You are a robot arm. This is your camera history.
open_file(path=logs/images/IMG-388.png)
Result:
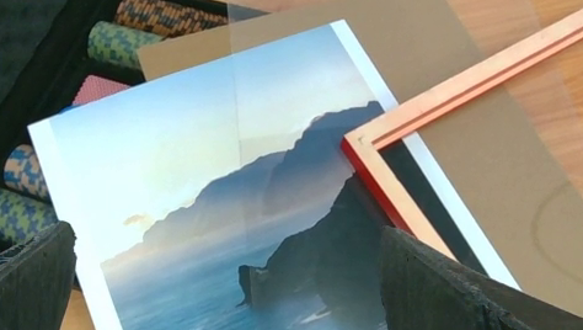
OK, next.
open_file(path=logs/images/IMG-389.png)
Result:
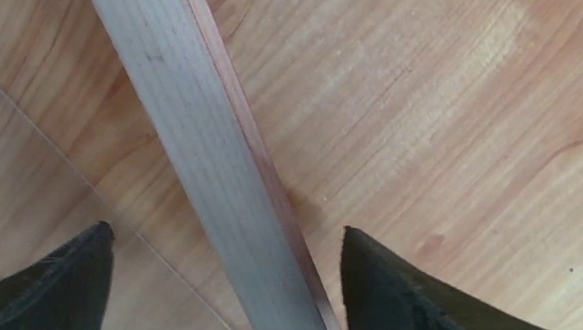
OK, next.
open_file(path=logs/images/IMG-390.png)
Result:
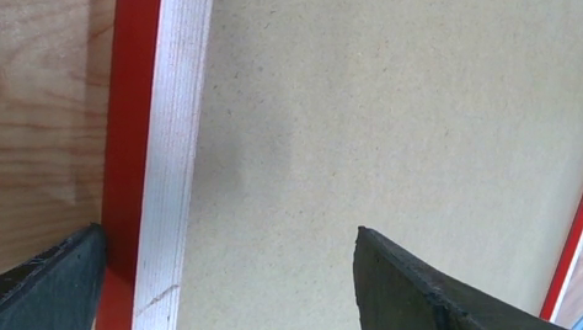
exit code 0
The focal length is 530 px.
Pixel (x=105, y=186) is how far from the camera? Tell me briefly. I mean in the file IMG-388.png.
39.7cm or so.
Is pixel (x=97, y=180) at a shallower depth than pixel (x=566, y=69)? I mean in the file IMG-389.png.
yes
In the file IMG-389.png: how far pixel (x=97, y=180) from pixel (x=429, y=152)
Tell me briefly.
Close to 9.8cm.
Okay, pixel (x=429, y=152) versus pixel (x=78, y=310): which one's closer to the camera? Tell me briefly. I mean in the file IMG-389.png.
Closer: pixel (x=78, y=310)
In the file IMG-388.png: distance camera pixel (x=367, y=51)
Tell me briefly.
49.6cm from the camera.
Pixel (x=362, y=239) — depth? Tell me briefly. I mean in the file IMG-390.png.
Somewhere near 14.2cm.
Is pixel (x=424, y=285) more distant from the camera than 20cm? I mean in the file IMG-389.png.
no
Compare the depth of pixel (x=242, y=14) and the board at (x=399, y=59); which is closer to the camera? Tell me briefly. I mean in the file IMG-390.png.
Pixel (x=242, y=14).
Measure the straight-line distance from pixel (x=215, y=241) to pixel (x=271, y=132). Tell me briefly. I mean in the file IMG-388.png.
It comes to 10.5cm.
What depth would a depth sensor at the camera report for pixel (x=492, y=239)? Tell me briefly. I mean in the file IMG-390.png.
About 35.2cm from the camera.
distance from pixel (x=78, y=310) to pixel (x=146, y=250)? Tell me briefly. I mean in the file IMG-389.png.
approx 4.6cm
